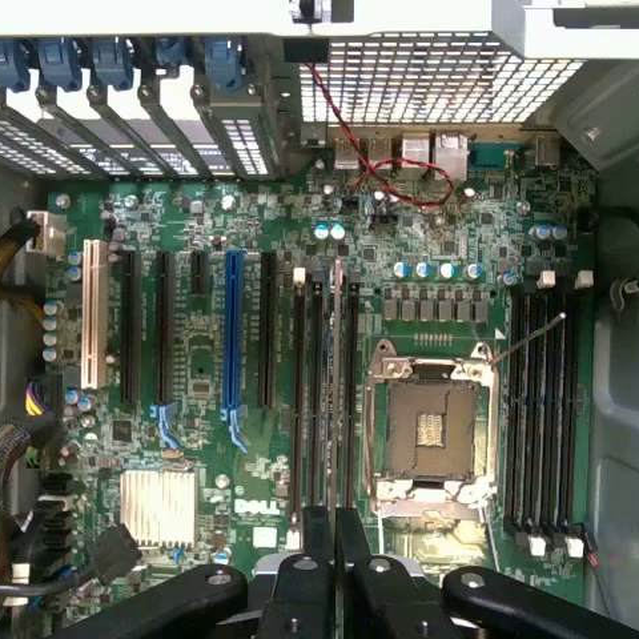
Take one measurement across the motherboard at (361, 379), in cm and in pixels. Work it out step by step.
Actual size ≈ 30.8 cm
Edges: (64, 392), (590, 370)
Apparent size = √((590 − 64)² + (392 − 370)²) = 526 px
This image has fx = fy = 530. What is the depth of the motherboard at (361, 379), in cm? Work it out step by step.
Depth = focal length × actual size ÷ apparent size = 530 × 30.8 ÷ 526 = 31.0 cm
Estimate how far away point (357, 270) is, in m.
0.305
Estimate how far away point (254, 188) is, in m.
0.310
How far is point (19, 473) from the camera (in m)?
0.309
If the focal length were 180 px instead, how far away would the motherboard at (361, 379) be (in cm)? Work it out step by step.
Depth = focal length × actual size ÷ apparent size = 180 × 30.8 ÷ 526 = 10.5 cm
